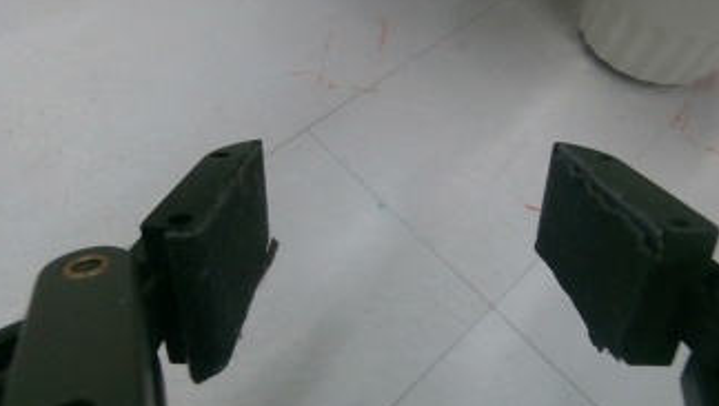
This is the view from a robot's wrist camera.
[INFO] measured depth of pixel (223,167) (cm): 9.9
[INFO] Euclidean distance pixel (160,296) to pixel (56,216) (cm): 10.7
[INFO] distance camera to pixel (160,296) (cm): 8.0
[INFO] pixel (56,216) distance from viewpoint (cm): 16.2
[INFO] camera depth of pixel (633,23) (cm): 18.0
